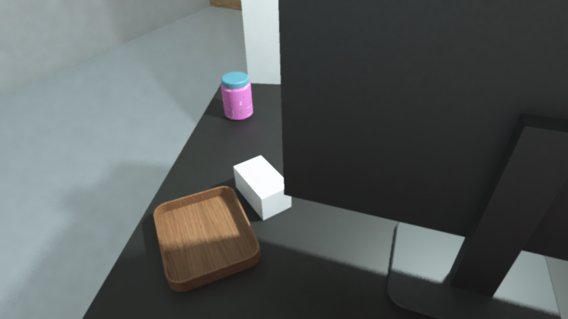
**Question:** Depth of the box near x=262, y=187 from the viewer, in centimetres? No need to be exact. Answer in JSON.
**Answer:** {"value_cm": 62}

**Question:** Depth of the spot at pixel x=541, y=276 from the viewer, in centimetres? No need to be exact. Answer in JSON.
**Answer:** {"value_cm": 52}

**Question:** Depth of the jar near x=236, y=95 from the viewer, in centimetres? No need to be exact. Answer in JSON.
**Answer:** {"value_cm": 84}

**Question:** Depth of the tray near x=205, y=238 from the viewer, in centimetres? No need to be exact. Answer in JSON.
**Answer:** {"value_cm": 59}

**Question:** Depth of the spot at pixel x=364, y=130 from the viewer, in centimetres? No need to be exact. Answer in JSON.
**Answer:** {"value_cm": 44}

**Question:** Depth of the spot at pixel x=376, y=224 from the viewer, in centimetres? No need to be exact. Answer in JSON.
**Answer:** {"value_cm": 61}

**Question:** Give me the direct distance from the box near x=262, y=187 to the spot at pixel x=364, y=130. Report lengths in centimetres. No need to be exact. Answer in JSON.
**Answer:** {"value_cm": 24}

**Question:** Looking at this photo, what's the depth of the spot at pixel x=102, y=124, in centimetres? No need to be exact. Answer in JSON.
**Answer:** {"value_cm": 235}

